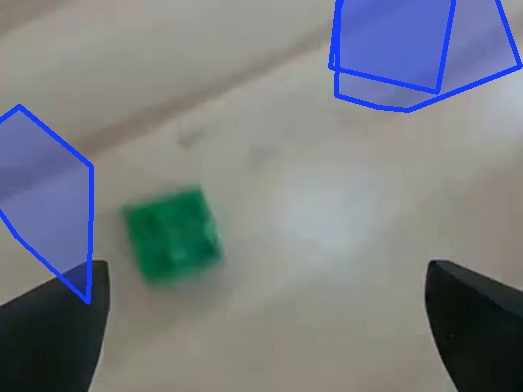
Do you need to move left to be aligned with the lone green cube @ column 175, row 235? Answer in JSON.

{"value": true}

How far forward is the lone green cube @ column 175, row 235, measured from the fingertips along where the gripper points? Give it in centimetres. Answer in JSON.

{"value_cm": 8.1}

